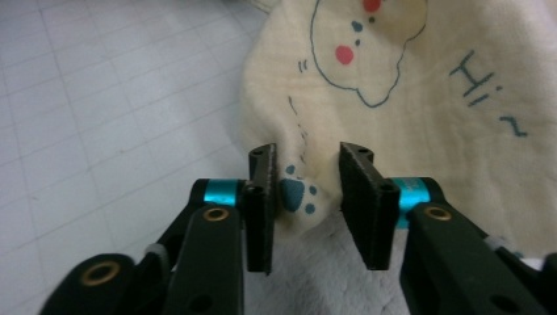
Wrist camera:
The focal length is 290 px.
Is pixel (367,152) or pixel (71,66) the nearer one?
pixel (367,152)
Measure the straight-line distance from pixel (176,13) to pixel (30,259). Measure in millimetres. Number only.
139
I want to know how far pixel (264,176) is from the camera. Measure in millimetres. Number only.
77
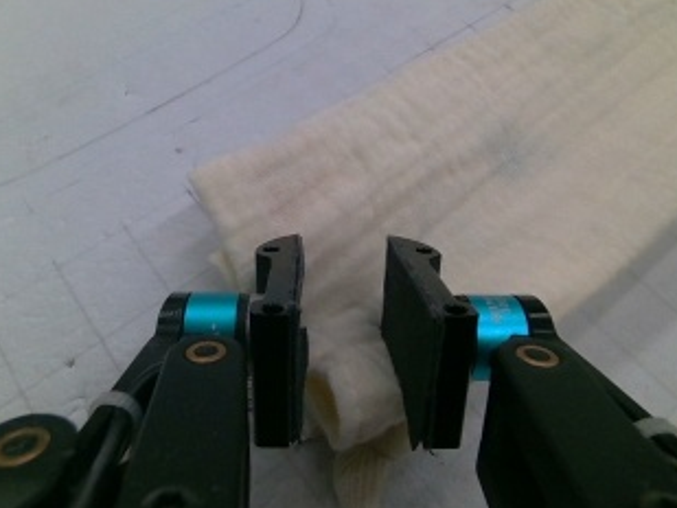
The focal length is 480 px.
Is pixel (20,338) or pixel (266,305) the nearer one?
pixel (266,305)
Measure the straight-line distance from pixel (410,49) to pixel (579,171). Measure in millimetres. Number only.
69
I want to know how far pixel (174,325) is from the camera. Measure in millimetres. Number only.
77
